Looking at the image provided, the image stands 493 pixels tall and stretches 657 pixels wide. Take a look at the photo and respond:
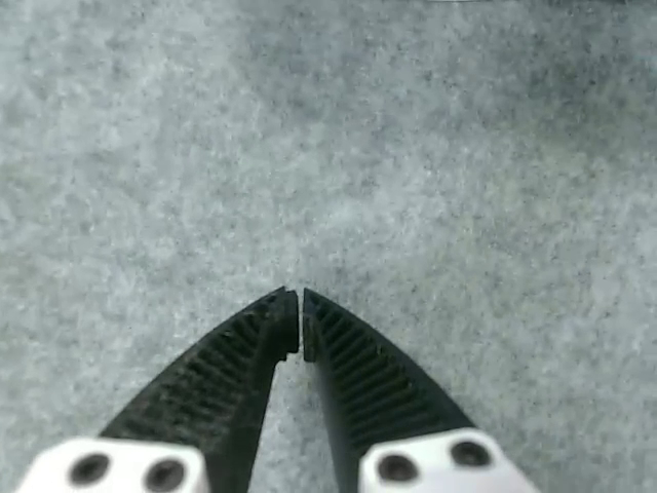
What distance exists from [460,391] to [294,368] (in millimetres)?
49

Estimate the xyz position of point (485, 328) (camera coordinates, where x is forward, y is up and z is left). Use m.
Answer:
(0.138, -0.026, -0.048)

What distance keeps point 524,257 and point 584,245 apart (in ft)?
0.06

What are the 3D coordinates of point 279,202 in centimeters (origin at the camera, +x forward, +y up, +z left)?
(13.5, 1.1, 1.3)

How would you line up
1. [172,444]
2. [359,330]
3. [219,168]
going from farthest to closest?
[219,168], [359,330], [172,444]

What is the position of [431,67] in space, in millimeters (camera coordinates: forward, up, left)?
(141, 52, -33)

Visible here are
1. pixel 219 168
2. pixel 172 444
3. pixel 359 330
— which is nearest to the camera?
pixel 172 444

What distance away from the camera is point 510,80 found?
14.3 centimetres

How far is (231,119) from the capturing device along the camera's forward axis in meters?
0.14

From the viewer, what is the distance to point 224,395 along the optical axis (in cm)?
9.2

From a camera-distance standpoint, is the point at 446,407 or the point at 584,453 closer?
the point at 446,407

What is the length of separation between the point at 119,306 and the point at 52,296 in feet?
0.06

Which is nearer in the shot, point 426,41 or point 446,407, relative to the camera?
point 446,407

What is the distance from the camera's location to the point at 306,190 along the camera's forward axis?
0.14 metres

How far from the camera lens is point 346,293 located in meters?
0.14

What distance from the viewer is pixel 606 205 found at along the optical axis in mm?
144

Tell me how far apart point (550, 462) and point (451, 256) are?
67 mm

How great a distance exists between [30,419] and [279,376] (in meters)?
0.07

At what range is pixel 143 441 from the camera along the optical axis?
8.0 cm

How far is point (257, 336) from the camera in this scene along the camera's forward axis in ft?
0.36

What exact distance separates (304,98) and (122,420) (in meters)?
0.10

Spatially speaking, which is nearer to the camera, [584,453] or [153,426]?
[153,426]

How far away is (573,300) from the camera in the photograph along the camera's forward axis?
0.14 meters
